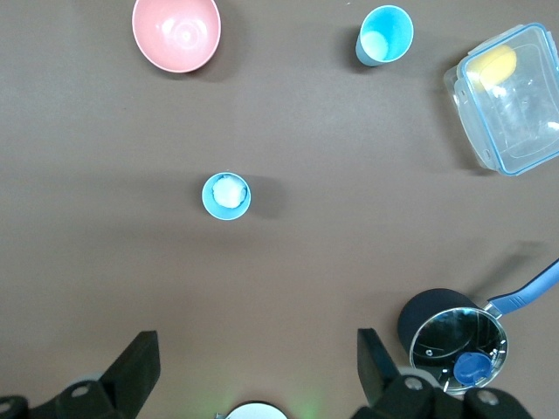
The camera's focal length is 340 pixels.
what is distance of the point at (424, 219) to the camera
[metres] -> 0.623 m
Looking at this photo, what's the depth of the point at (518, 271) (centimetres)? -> 64.4 cm
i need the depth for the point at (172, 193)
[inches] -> 24.2 in
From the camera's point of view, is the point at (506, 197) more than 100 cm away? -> nope
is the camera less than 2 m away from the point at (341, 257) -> yep
